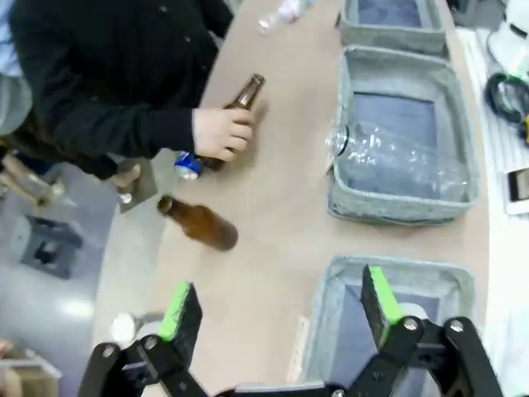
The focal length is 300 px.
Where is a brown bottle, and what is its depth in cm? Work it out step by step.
Position in the image: (201, 223)
Endpoints: (190, 237), (204, 206)
Size in pixels = sqrt((204 - 190)**2 + (237 - 206)**2) = 34 px
Real size ~ 4.9 cm
Depth = focal length * real size / size in pixels = 300 * 4.9 / 34 = 43.2 cm
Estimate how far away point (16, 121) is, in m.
0.87
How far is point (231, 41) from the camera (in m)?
0.70
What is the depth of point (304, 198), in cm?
50.9
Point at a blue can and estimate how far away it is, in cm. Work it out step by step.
Position in the image: (188, 167)
Endpoints: (177, 156), (197, 176)
Size in pixels = sqrt((197 - 177)**2 + (176 - 156)**2) = 28 px
Real size ~ 5.4 cm
Depth = focal length * real size / size in pixels = 300 * 5.4 / 28 = 57.9 cm
